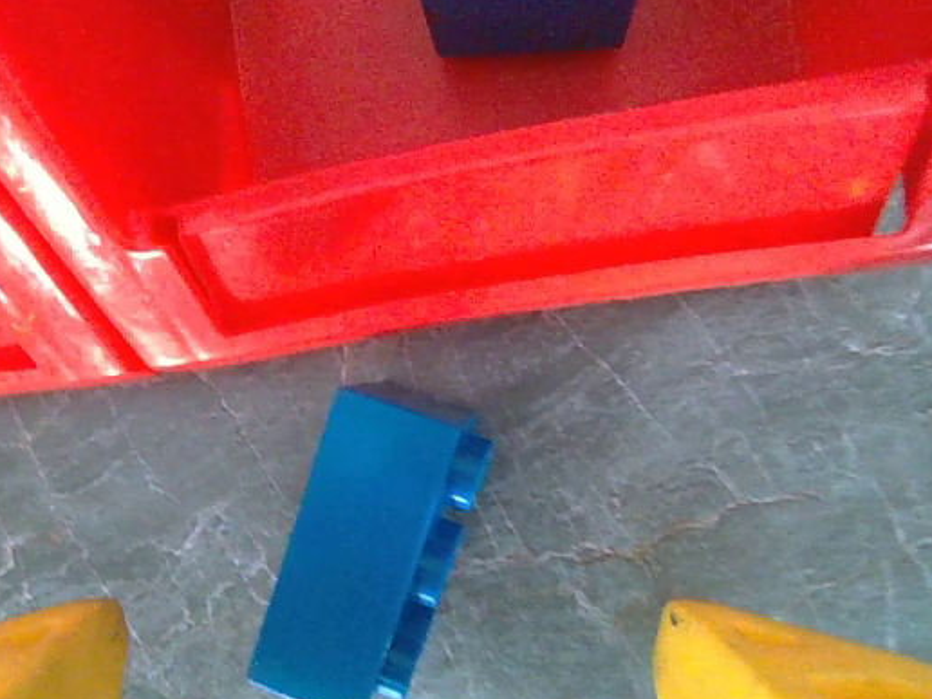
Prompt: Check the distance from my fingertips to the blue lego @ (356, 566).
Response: 13 millimeters.

